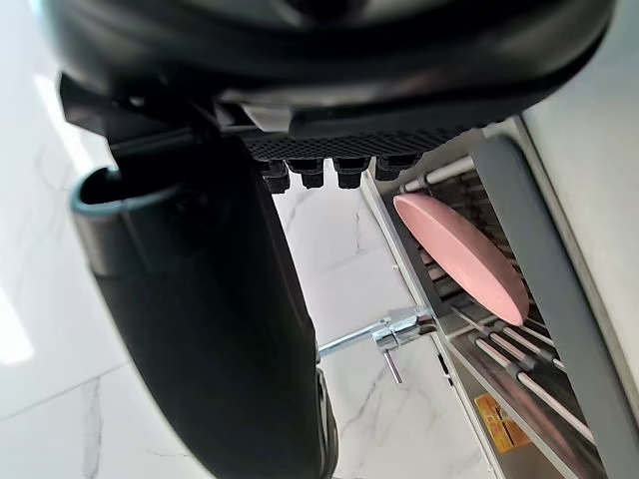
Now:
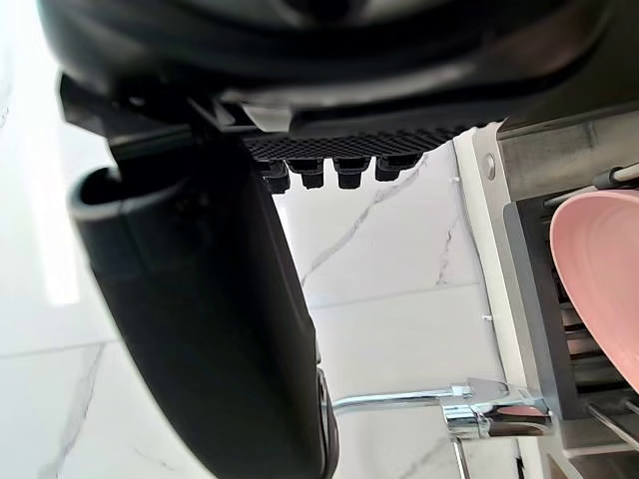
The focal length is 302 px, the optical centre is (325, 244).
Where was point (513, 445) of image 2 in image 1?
[432, 346]
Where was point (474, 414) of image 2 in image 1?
[391, 332]
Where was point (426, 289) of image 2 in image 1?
[351, 258]
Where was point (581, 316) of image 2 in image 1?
[432, 256]
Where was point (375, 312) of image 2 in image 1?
[319, 285]
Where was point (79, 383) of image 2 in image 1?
[86, 418]
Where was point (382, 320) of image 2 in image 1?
[326, 289]
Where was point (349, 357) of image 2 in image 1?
hidden
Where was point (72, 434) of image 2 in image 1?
[93, 461]
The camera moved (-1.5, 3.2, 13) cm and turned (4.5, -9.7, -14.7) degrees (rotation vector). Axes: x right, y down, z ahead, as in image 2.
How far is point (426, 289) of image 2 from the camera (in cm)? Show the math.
Match in image 1: (351, 258)
Lens distortion: small
Without the rotation = (351, 258) rotated by (-4.5, 9.7, 14.7) degrees = (396, 296)
Parallax in x = 396 − 426 = -30 px
Pixels from centre = 396 − 325 = 71 px
Depth = (focal length × move right − pixels from centre × move ahead) ÷ parallax = (302 × (-1.5) − 71 × 13) ÷ (-30) = (-453 − 923) ÷ (-30) = -1376 ÷ (-30) = 45.9 cm
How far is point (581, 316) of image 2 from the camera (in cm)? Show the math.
Match in image 1: (432, 256)
Lens distortion: small
Without the rotation = (432, 256) rotated by (-4.5, 9.7, 14.7) degrees = (484, 318)
Parallax in x = 484 − 581 = -97 px
Pixels from centre = 484 − 325 = 159 px
Depth = (focal length × move right − pixels from centre × move ahead) ÷ parallax = (302 × (-1.5) − 159 × 13) ÷ (-97) = (-453 − 2067) ÷ (-97) = -2520 ÷ (-97) = 26.0 cm
